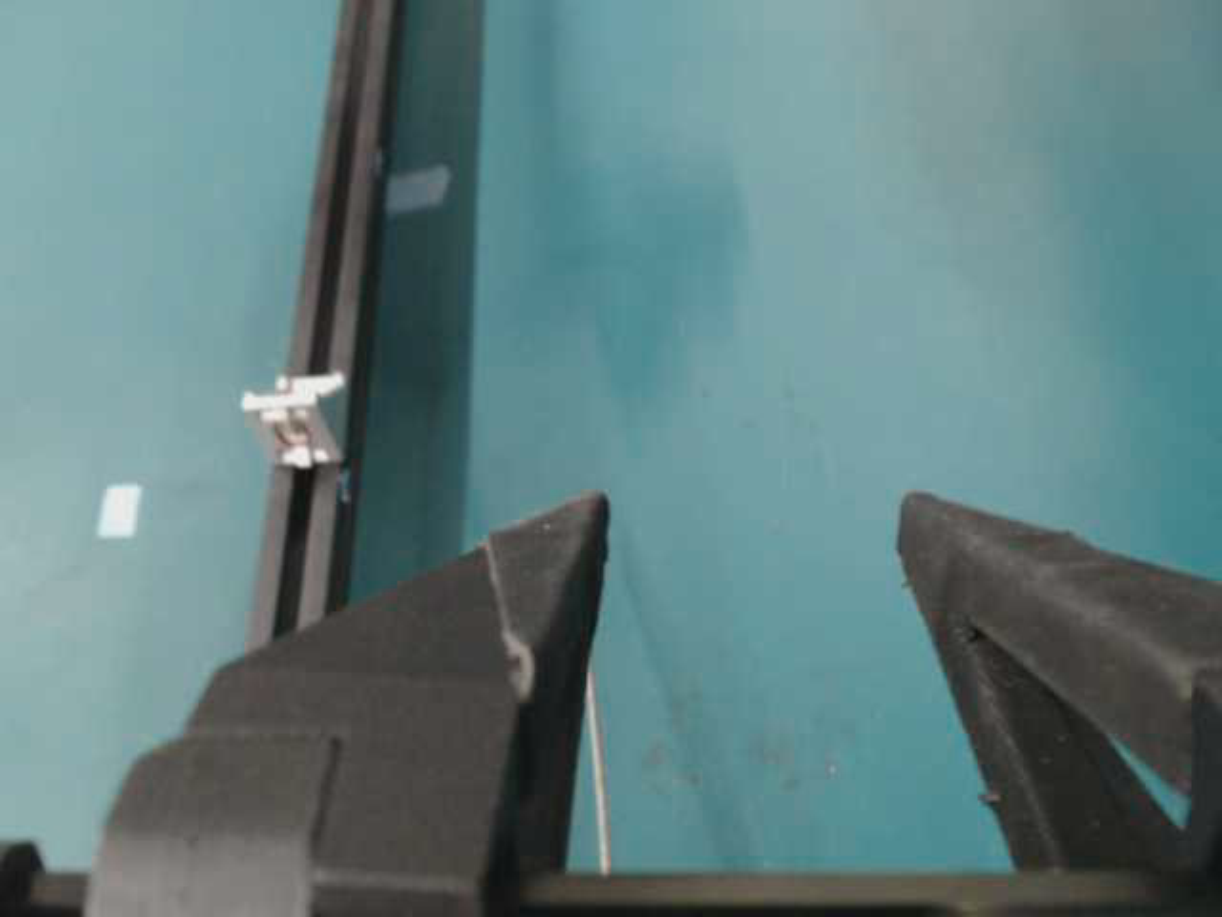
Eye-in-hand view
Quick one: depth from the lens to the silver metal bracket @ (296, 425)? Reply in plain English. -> The camera is 325 mm from the silver metal bracket @ (296, 425).
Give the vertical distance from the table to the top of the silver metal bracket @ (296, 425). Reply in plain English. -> It reaches 64 mm.
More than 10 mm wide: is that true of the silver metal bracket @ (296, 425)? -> yep
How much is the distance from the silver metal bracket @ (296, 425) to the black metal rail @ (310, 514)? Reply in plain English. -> I get 27 mm.
